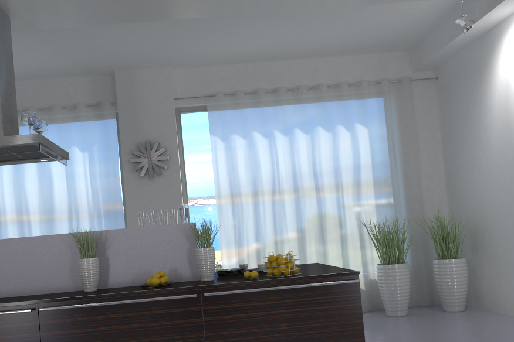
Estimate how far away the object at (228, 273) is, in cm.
423.9
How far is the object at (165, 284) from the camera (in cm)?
377.8
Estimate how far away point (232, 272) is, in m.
4.229
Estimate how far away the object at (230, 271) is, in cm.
423.9
